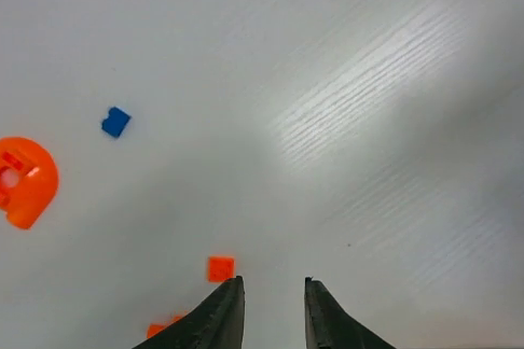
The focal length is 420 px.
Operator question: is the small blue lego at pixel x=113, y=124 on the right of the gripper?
No

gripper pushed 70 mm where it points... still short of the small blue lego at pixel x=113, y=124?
Yes

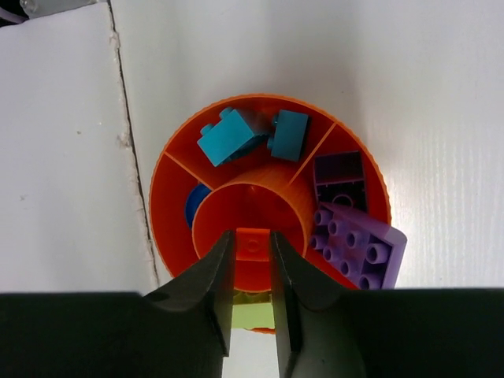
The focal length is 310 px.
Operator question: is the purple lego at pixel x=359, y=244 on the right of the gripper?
Yes

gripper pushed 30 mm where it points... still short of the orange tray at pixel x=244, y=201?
Yes

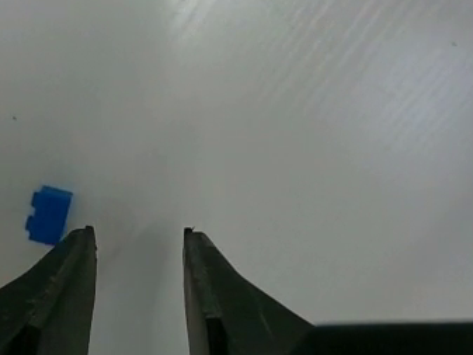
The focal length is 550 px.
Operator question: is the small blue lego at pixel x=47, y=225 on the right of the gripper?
No

